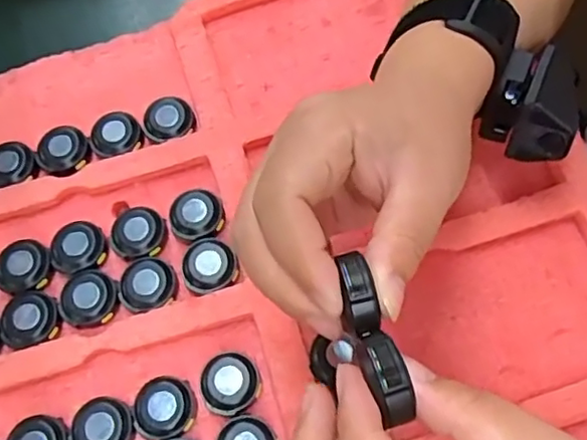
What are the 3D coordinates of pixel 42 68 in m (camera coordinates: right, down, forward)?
(-0.162, -0.098, 0.403)

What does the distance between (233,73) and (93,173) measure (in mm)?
103

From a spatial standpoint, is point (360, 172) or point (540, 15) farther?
point (540, 15)

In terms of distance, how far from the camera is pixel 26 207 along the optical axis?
356 millimetres

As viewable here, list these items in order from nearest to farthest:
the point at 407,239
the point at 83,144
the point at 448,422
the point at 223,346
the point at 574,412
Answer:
the point at 448,422 < the point at 407,239 < the point at 574,412 < the point at 223,346 < the point at 83,144

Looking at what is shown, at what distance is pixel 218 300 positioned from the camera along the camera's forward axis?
0.32 meters

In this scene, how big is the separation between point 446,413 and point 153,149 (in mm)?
234

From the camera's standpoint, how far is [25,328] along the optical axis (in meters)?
0.32

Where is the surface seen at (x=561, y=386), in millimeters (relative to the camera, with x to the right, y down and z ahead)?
(131, 81, 305)

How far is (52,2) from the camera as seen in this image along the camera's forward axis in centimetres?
47.5

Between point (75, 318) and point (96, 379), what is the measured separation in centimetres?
3.3

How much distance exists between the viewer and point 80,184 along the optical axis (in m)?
0.36

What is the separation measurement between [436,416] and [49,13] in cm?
42.8

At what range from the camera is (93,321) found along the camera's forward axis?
32.5 centimetres

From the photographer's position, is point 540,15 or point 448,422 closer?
point 448,422

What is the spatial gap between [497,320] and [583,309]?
0.04m

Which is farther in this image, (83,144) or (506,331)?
(83,144)

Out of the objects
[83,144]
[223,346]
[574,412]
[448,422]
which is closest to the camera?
[448,422]

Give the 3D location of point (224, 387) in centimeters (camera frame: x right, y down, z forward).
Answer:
(-3.3, 8.1, 30.2)

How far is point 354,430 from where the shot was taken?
0.18 meters

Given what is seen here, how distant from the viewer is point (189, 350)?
0.33 m

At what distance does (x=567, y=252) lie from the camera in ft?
1.09

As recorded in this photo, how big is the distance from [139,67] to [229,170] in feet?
0.34
